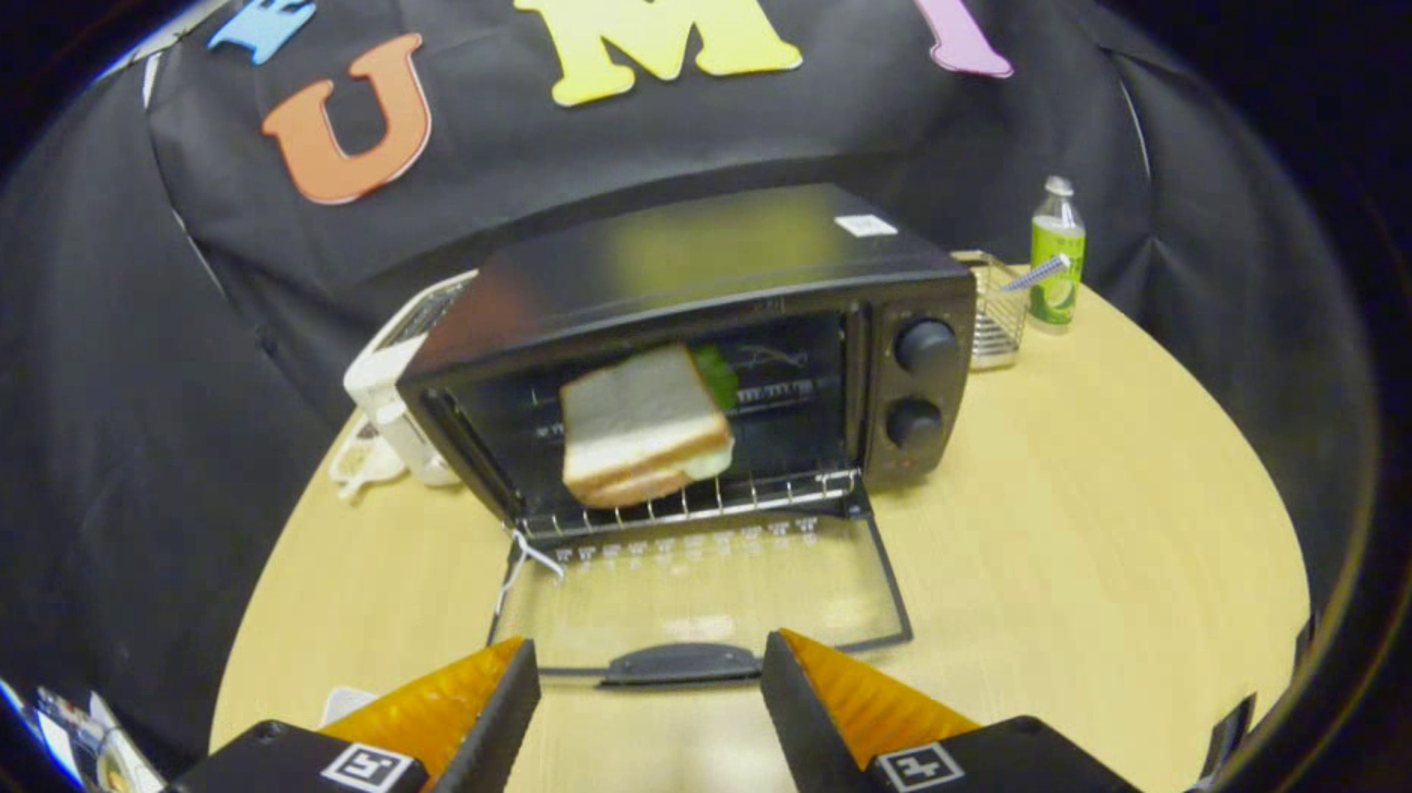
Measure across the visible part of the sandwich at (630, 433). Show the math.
True size ≈ 9.6 cm
Edges: (563, 459), (715, 401)
Size in pixels = √((715 - 563)² + (459 - 401)²) = 163 px
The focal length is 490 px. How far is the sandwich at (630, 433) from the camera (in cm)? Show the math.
Distance from the camera = focal length · true size / size in pixels = 490 · 9.6 / 163 = 28.9 cm
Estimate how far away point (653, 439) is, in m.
0.271
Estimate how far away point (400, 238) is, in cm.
59.7
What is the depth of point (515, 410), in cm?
30.2
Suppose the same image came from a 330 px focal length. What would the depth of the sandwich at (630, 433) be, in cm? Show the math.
Distance from the camera = focal length · true size / size in pixels = 330 · 9.6 / 163 = 19.4 cm
